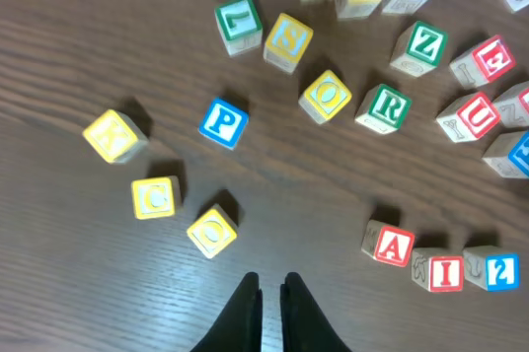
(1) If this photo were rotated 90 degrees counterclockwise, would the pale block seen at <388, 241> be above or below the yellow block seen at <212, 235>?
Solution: above
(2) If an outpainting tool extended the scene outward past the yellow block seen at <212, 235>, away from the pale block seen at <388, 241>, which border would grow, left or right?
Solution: left
